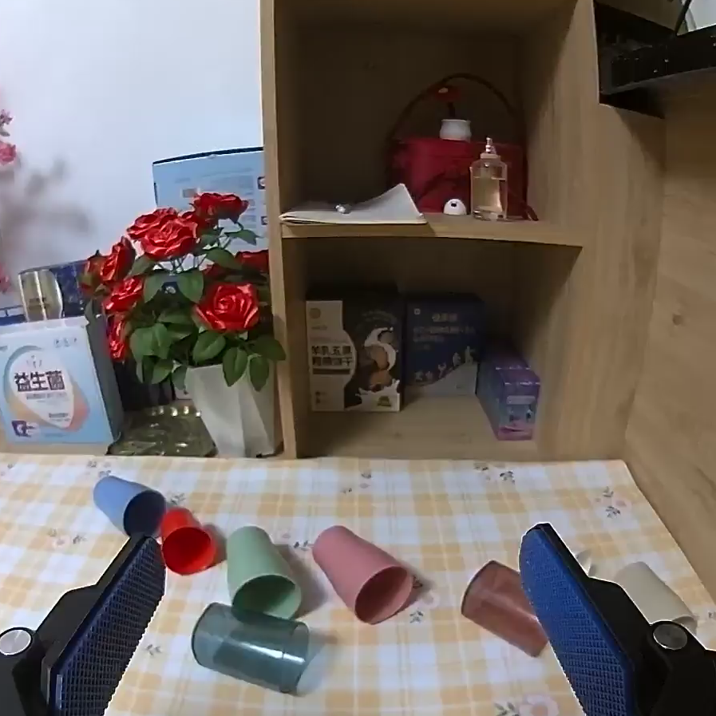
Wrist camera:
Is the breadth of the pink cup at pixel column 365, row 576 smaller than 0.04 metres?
No.

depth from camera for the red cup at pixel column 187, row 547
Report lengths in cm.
55.8 centimetres.

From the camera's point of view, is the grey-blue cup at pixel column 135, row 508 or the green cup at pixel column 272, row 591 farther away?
The grey-blue cup.

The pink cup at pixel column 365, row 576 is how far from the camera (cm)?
45.6 centimetres.

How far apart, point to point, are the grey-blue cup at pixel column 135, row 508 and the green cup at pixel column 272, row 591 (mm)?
220 millimetres.

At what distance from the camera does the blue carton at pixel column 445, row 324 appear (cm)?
94.4 centimetres.

